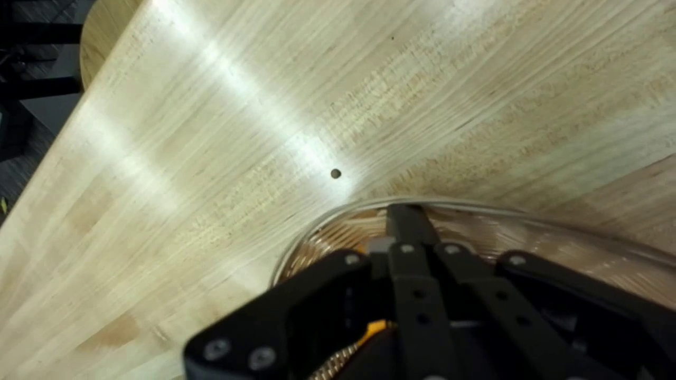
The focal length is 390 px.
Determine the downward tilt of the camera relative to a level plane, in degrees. 59
